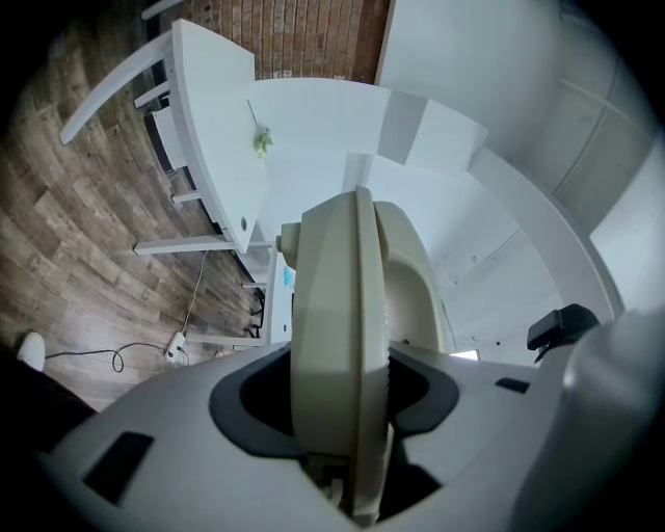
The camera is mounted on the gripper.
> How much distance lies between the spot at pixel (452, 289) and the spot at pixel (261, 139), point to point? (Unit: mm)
2551 millimeters
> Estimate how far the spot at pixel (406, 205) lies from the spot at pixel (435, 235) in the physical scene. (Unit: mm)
689 millimeters
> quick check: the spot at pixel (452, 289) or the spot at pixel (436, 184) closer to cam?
The spot at pixel (436, 184)
